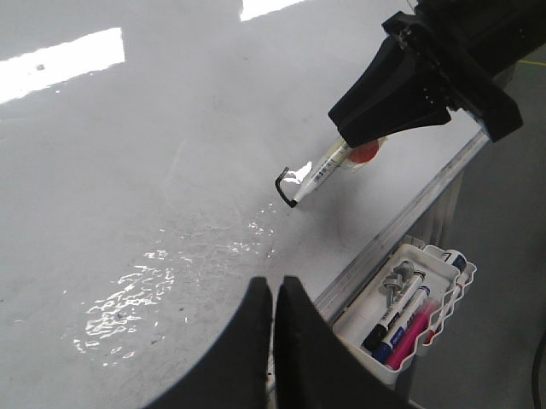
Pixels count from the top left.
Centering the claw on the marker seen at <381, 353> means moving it thirteen centimetres right and twenty-seven centimetres down.
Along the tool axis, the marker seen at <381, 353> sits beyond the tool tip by twenty-eight centimetres.
